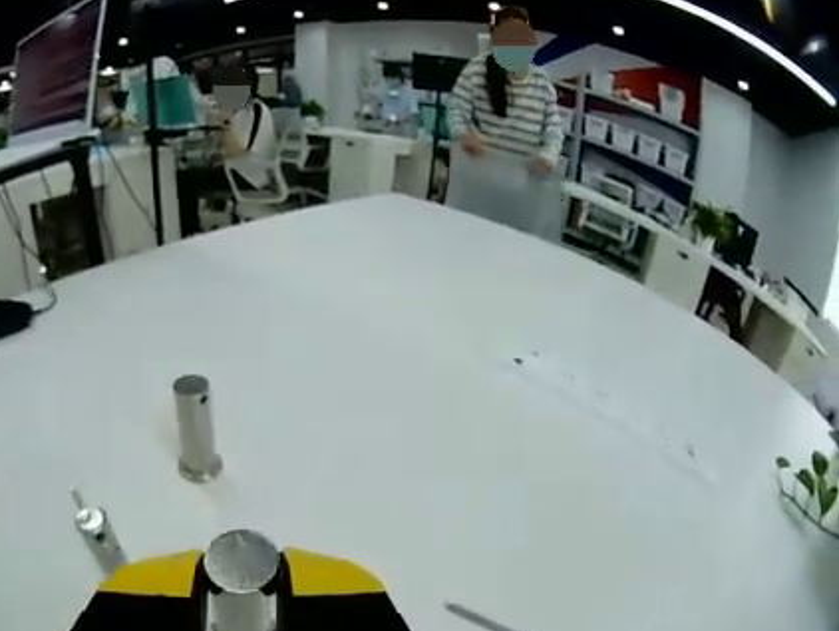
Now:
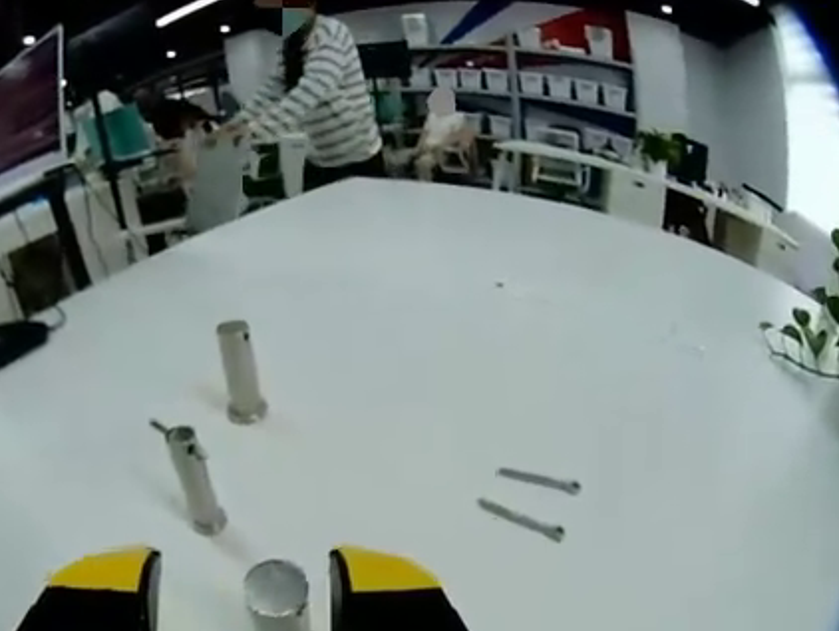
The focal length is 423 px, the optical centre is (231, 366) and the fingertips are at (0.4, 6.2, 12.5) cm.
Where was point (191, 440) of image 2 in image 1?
[102, 528]
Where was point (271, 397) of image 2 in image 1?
[226, 455]
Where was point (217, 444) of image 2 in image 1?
[160, 504]
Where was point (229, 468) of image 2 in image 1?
[168, 528]
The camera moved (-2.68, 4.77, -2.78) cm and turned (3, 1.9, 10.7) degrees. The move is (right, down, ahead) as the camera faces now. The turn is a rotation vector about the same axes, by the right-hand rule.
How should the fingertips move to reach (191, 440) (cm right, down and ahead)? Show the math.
In image 1: (102, 528)
Lens distortion: too large to triangulate
Depth ≈ 17.4 cm
Right of the camera = (x − centre x) × depth ÷ focal length = (191 − 231) × 17.4 ÷ 423 = -1.6 cm
Down from the camera = (y − centre y) × depth ÷ focal length = (440 − 366) × 17.4 ÷ 423 = 3.0 cm
Offset = (right, down, depth) − fingertips = (-1.6, 3.0, 17.4) − (0.4, 6.2, 12.5) = (-2.0, -3.2, 4.9) cm
If I closed now, would that point be between the fingertips? no
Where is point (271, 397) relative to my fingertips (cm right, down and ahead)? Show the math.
In image 1: (226, 455)
Lens distortion: small
Without the rotation = (226, 455) rotated by (-3, -1.9, -10.7) degrees = (231, 479)
Shift in y = 479 − 397 = 82 px
Pixels from centre = 479 − 366 = 113 px
Depth = (focal length × move down − pixels from centre × move ahead) ÷ shift = (423 × 4.77 − 113 × (-2.78)) ÷ 82 = (2017.71 − (-314.14)) ÷ 82 = 2331.85 ÷ 82 = 28.4 cm
Right of the camera = (x − centre x) × depth ÷ focal length = (271 − 231) × 28.4 ÷ 423 = 2.7 cm
Down from the camera = (y − centre y) × depth ÷ focal length = (397 − 366) × 28.4 ÷ 423 = 2.1 cm
Offset = (right, down, depth) − fingertips = (2.7, 2.1, 28.4) − (0.4, 6.2, 12.5) = (2.3, -4.1, 15.9) cm
If I closed now, would that point be between the fingertips? no
